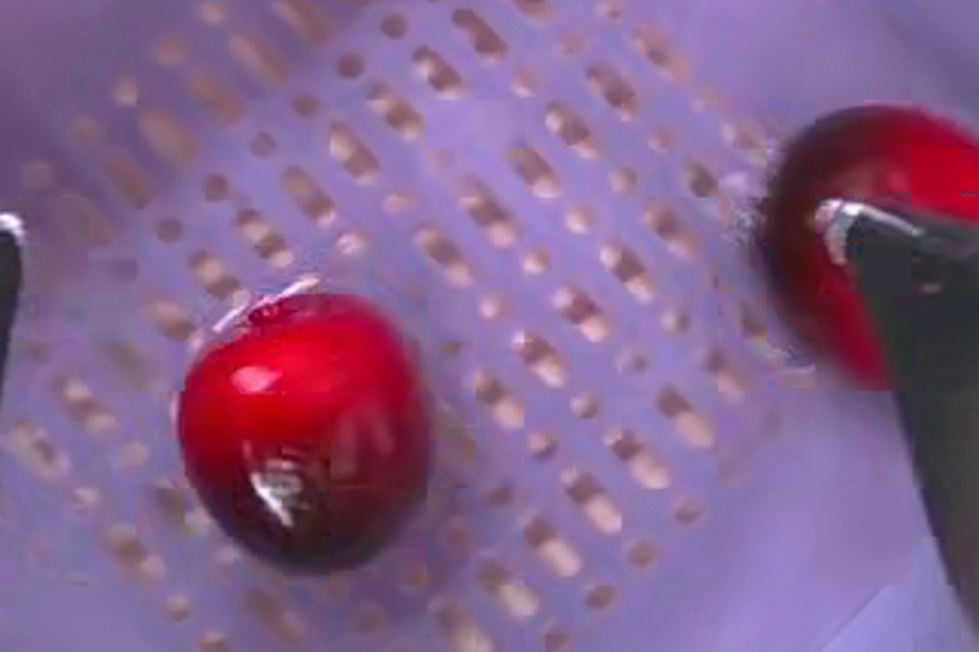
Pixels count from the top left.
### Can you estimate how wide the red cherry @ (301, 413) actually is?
About 3.0 centimeters.

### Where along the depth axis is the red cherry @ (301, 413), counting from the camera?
It's 13.4 centimeters away.

